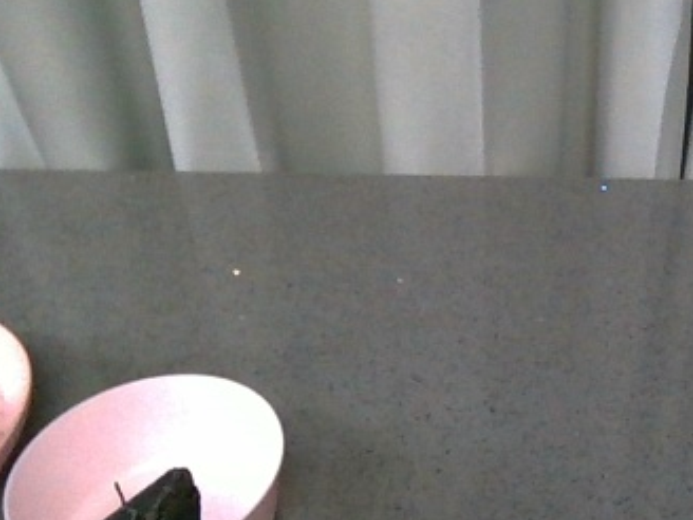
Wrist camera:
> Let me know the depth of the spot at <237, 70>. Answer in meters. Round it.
0.73m
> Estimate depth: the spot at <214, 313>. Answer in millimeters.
576mm
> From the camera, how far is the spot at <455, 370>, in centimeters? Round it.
50cm
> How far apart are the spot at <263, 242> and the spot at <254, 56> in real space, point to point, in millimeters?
174mm
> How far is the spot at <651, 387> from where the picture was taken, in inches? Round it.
18in
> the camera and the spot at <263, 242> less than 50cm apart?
no
